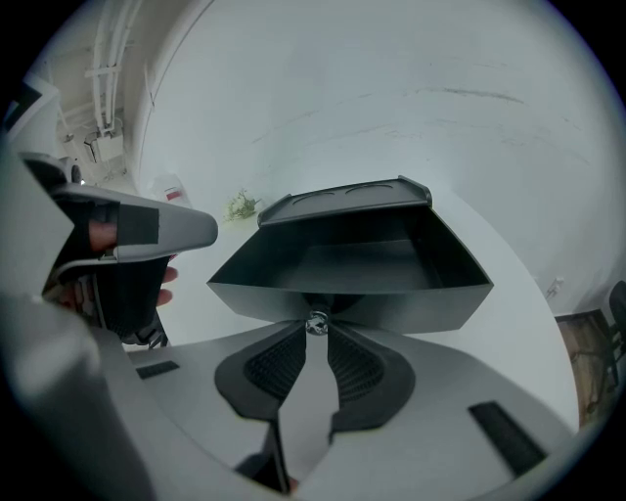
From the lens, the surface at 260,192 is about 667 mm away.
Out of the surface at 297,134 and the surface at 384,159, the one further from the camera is the surface at 297,134.
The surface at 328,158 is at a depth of 456 mm.
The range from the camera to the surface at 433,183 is 356 mm.
